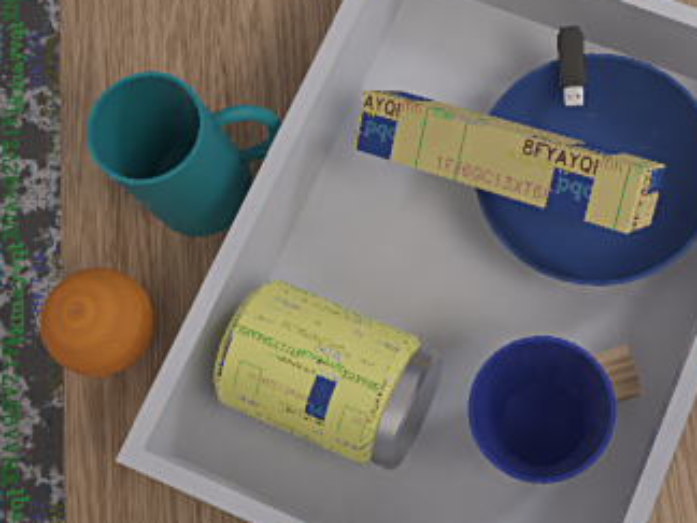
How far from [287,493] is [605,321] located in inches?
9.30

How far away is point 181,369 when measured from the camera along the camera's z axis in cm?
67.2

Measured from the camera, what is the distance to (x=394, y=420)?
0.634 metres

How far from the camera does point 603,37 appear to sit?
2.439ft

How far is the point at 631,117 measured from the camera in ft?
2.382

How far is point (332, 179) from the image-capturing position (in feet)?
2.508

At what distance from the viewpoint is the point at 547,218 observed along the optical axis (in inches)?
28.59

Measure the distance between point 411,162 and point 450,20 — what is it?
0.158 m

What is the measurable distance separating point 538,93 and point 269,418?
0.908 ft

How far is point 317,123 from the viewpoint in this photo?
72.4 cm

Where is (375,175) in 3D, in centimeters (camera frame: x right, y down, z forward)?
(1.9, -6.0, 76.0)

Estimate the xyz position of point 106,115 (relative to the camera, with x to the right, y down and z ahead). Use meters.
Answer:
(-0.148, -0.090, 0.699)

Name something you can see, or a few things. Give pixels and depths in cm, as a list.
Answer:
- mug (160,136): 76.5 cm
- bowl (624,123): 72.9 cm
- jar (328,373): 64.3 cm
- plug (571,63): 70.2 cm

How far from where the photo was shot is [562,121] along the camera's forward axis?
736 mm
